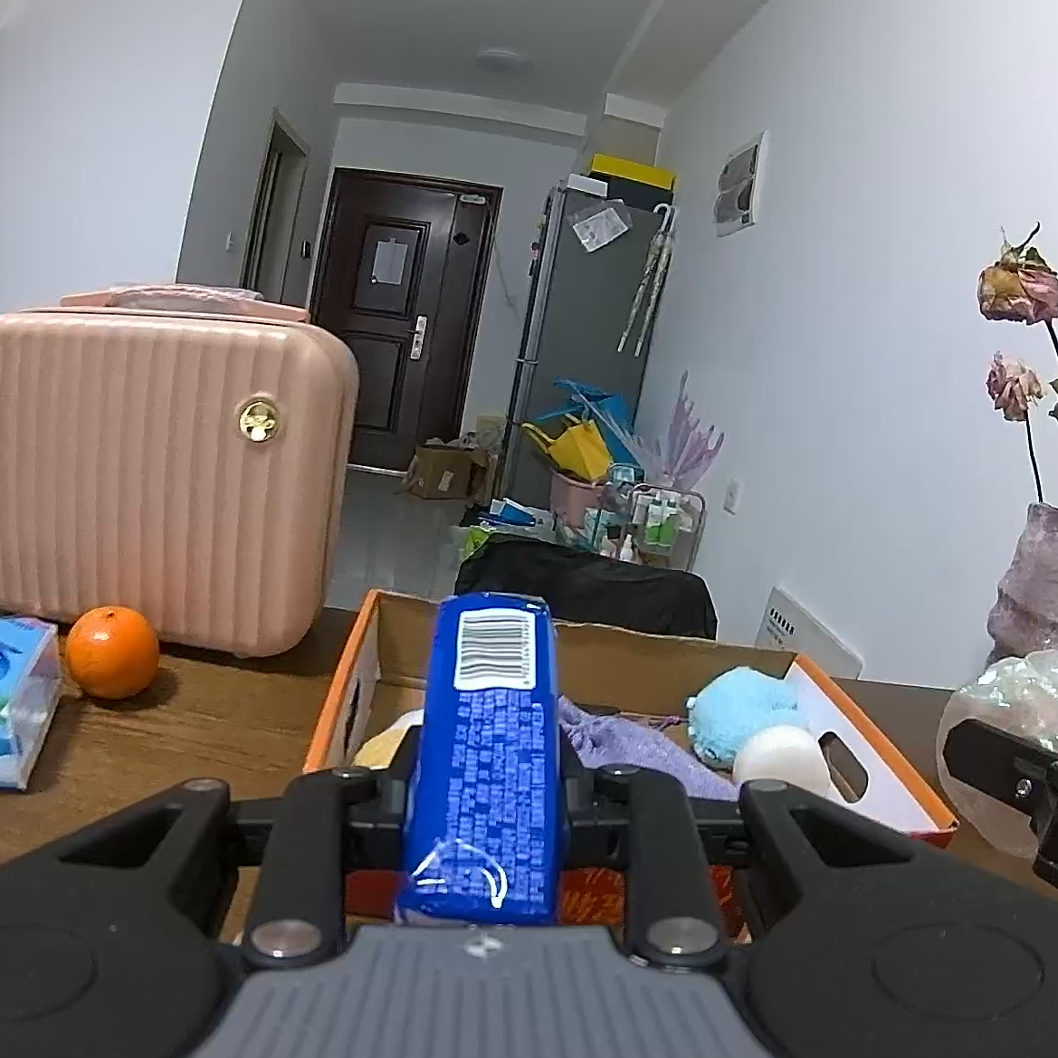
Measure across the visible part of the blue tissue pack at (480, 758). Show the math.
Actual size ≈ 2.4 cm
Endpoints: (417, 753), (558, 765)
Apparent size = √((558 − 417)² + (765 − 753)²) = 142 px
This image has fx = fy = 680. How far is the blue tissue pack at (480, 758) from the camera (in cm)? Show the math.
Depth = focal length × actual size ÷ apparent size = 680 × 2.4 ÷ 142 = 11.5 cm
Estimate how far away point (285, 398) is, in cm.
39.8
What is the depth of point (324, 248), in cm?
425.8
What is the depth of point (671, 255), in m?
2.672
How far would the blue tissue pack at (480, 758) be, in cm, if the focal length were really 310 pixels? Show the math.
Depth = focal length × actual size ÷ apparent size = 310 × 2.4 ÷ 142 = 5.2 cm
